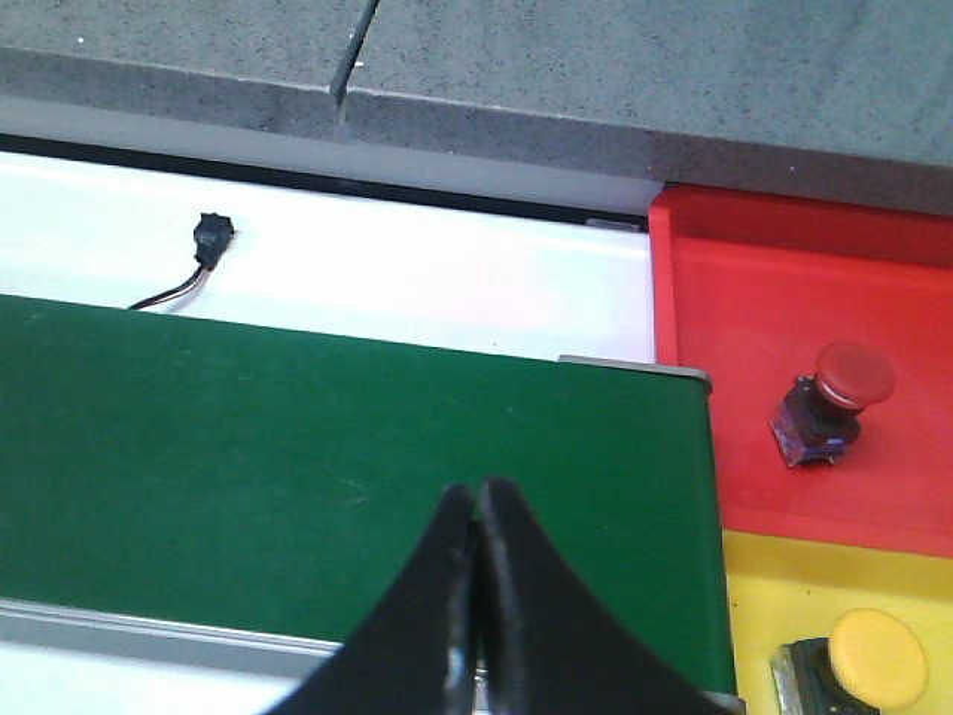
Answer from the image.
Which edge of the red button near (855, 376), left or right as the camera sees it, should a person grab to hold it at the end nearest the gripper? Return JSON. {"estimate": "left"}
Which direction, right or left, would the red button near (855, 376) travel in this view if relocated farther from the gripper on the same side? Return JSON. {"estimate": "right"}
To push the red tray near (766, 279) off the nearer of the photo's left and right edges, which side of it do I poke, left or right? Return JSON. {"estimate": "left"}
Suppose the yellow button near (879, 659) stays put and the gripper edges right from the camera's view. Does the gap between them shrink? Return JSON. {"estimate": "yes"}
